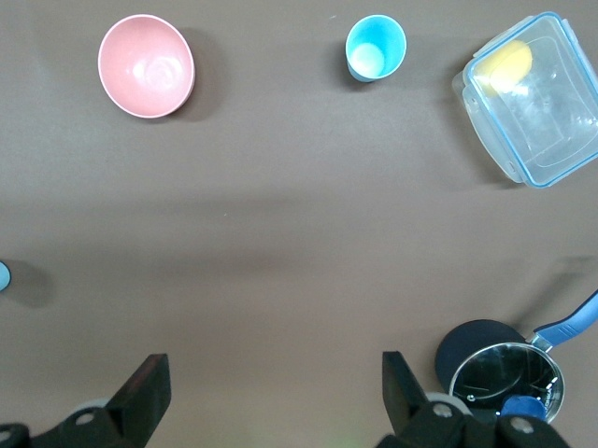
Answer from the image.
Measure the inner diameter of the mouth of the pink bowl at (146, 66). About 12 centimetres.
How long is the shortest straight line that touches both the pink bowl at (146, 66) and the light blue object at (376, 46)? About 22 centimetres.
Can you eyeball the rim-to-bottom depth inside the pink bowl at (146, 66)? About 4 centimetres.
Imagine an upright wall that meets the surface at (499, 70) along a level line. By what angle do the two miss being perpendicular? About 16 degrees.
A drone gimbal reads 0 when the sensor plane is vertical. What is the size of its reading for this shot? About 78 degrees.
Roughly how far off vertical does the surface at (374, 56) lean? About 89 degrees.
